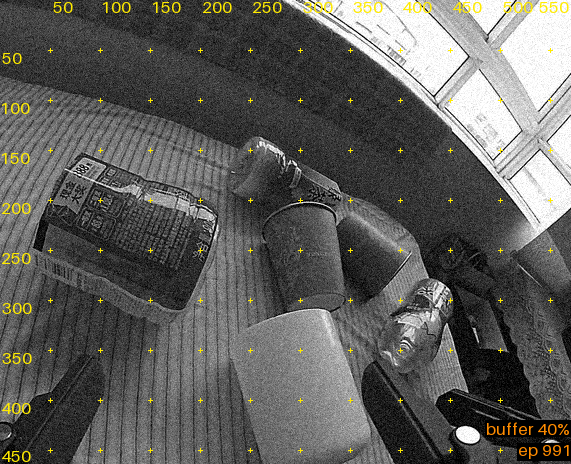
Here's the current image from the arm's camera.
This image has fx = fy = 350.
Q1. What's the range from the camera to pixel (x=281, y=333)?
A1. 19.5 centimeters

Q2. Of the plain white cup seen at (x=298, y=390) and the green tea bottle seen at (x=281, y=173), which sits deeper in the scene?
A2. The green tea bottle

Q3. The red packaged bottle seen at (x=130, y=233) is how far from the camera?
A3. 16.2 centimeters

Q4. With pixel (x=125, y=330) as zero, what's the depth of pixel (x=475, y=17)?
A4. 93.6 centimeters

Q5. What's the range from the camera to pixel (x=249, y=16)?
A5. 39.7 centimeters

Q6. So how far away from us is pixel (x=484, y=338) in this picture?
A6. 85.0 centimeters

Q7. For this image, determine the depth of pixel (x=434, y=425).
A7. 7.4 centimeters

